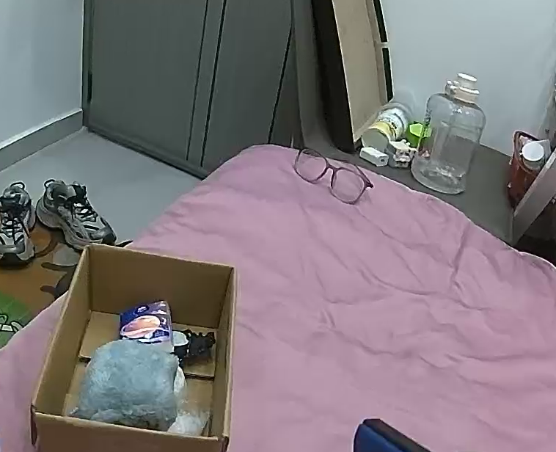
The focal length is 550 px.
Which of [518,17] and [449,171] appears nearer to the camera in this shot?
[449,171]

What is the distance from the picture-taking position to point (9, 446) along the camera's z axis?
42.0 cm

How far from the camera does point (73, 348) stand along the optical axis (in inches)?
19.63

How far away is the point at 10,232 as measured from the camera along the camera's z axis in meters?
1.234

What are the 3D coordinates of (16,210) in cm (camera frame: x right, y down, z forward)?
(-64.5, -5.1, 125.5)

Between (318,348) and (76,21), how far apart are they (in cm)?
149.6

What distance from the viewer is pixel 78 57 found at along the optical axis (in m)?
1.724

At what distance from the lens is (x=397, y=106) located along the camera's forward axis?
123.0 cm

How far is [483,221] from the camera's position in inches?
39.41

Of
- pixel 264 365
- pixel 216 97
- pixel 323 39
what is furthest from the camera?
pixel 216 97

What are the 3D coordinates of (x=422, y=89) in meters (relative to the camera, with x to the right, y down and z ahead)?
(0.379, -0.352, 1.351)

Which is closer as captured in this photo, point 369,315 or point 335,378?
point 335,378

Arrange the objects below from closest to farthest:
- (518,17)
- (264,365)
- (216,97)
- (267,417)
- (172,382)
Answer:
1. (172,382)
2. (267,417)
3. (264,365)
4. (518,17)
5. (216,97)

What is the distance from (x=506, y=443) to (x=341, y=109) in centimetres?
72.8

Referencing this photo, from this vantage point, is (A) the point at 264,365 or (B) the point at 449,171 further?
(B) the point at 449,171

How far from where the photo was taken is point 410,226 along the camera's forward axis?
85.1 centimetres

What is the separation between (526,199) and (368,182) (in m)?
0.370

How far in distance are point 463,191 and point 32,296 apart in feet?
3.235

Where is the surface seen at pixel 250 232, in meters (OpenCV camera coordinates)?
(-0.038, 0.008, 0.757)

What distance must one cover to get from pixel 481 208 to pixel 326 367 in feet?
1.976

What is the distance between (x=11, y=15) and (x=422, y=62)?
1138 millimetres

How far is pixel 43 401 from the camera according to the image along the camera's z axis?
1.303 ft

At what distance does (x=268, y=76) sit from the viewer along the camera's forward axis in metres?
1.518
